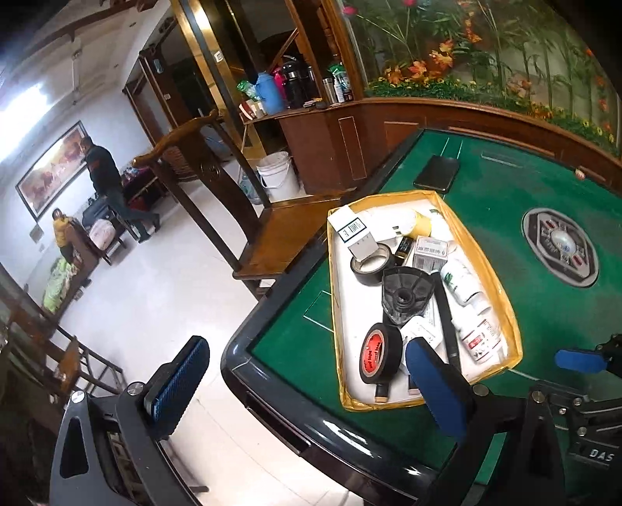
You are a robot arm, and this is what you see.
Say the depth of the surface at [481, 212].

Around 33.2cm.

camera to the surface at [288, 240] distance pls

Around 84.8cm.

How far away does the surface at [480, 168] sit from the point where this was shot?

Around 41.5cm.

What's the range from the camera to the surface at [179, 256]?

Around 205.7cm.

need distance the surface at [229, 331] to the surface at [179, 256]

Around 118.7cm.

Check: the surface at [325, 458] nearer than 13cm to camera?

Nope.

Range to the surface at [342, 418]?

Around 21.0cm.

